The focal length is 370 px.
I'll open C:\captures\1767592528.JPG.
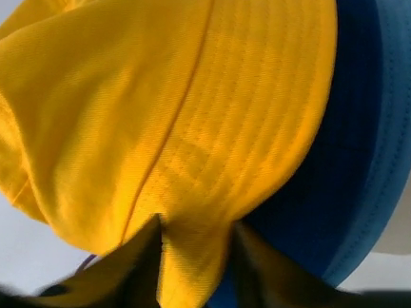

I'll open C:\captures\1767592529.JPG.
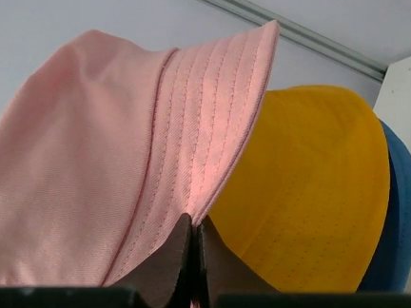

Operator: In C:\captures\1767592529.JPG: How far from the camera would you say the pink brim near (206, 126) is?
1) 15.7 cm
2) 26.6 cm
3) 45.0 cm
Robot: 1
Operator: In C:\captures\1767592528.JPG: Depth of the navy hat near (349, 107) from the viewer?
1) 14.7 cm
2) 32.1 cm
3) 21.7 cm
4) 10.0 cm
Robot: 1
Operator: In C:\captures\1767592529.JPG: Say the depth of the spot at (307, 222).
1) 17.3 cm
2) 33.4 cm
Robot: 1
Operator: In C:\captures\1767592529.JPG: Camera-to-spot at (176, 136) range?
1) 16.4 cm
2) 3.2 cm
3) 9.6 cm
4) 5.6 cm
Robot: 1
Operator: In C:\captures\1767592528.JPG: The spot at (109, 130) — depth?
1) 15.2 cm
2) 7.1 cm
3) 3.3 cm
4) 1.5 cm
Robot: 1
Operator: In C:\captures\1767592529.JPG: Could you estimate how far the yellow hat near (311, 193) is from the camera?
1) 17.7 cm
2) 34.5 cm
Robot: 1
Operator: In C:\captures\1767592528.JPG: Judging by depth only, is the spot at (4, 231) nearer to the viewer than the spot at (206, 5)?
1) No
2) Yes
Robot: 1
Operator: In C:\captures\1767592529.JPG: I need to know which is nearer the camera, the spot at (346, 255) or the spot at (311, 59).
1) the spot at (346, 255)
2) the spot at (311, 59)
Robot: 1
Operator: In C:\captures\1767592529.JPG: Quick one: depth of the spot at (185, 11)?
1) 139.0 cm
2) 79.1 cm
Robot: 2
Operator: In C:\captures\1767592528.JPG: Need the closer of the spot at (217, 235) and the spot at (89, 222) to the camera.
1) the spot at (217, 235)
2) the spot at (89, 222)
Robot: 1
